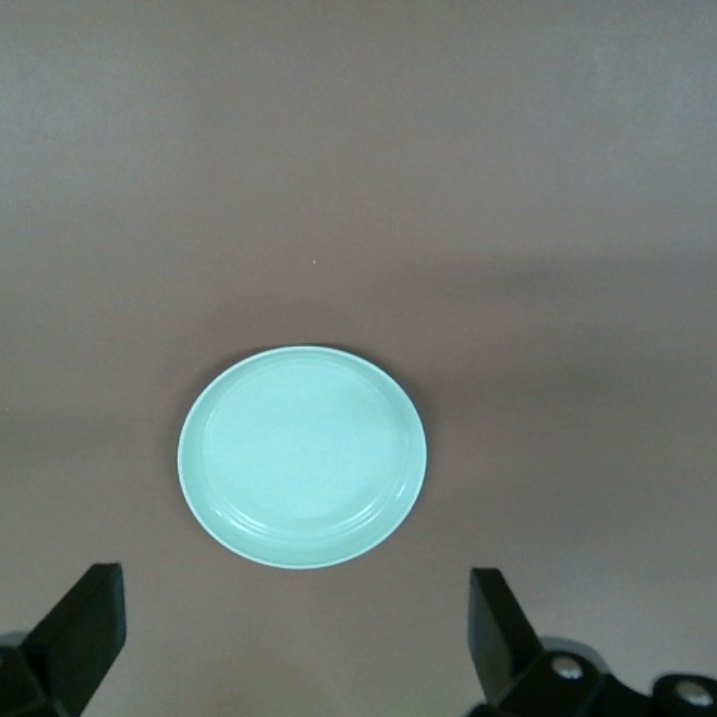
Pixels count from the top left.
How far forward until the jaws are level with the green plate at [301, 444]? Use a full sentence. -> The approach depth from the fingertips to the green plate at [301, 444] is about 32.3 cm.
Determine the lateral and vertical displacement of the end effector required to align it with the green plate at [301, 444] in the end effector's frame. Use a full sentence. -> To center the green plate at [301, 444] on the tool axis, the gripper moves 1.9 cm left and 4.2 cm down.
